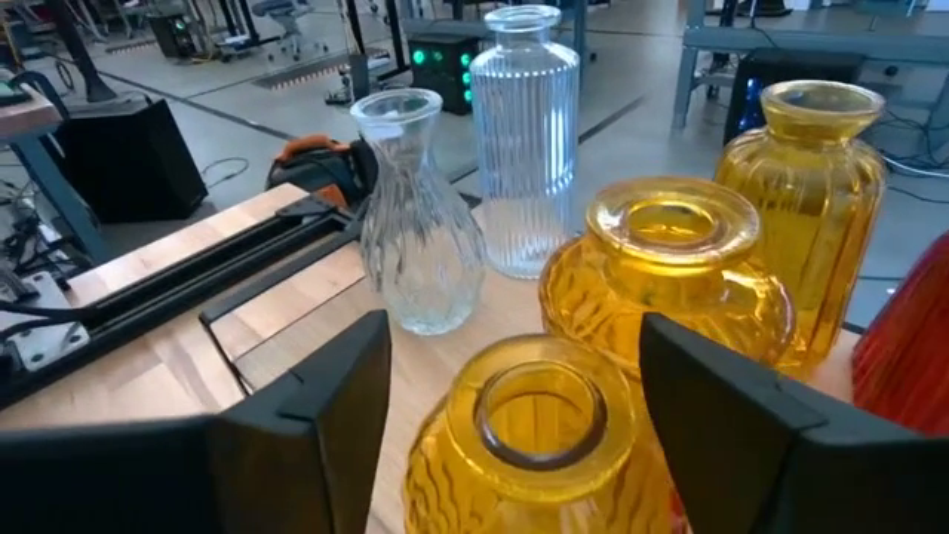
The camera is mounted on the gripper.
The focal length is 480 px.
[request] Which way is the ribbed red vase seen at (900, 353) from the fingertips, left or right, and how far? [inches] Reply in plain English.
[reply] To line the gripper up with the ribbed red vase seen at (900, 353), it needs to move 5.6 in to the right.
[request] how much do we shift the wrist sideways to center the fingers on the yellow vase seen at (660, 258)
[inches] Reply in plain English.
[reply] Lining my fingers up with the yellow vase seen at (660, 258) takes a sideways move of 1.4 in to the right.
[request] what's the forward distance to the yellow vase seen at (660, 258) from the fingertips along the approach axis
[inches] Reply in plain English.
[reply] The axial distance from the jaws to the yellow vase seen at (660, 258) is 0.6 in.
